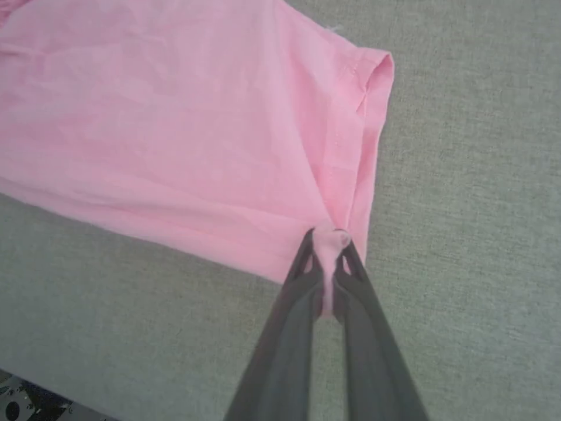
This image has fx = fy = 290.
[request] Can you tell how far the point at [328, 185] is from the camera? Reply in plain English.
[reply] The camera is separated from the point at [328, 185] by 13.7 cm.
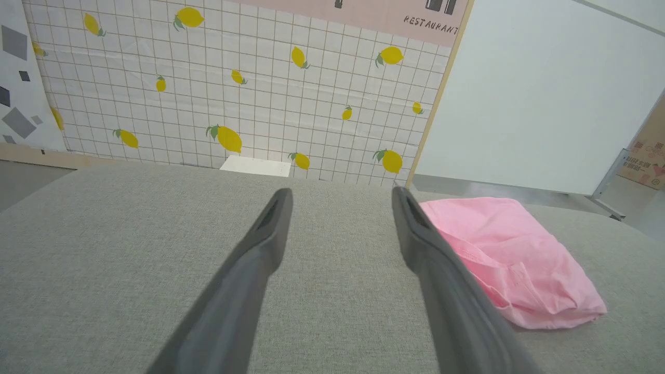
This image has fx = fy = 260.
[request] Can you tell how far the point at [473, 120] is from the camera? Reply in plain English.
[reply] The camera is separated from the point at [473, 120] by 106.6 cm.
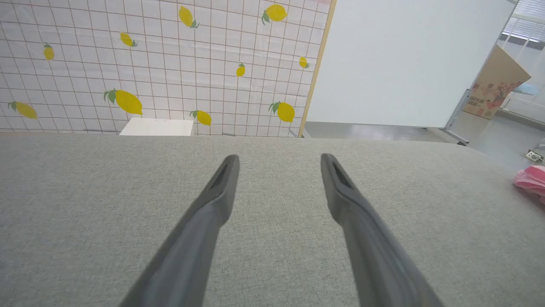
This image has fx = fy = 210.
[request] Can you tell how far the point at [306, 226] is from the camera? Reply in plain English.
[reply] The camera is separated from the point at [306, 226] by 21.8 cm.
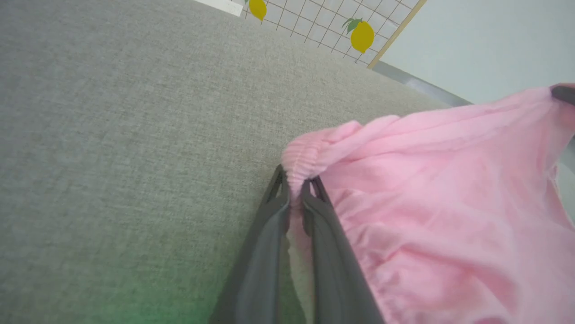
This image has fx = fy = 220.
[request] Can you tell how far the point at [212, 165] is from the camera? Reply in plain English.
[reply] The camera is separated from the point at [212, 165] by 11.7 cm.
